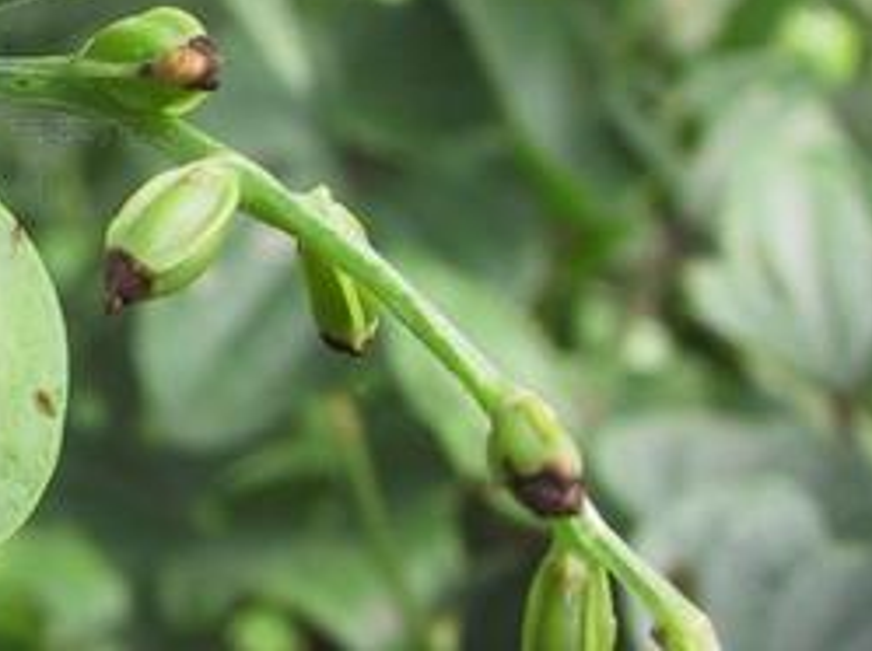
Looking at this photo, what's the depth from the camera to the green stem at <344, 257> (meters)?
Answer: Roughly 0.164 meters from the viewpoint.
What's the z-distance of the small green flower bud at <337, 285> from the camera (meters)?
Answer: The depth is 0.168 meters.
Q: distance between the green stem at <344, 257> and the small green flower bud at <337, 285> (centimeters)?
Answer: Roughly 0.4 centimeters.
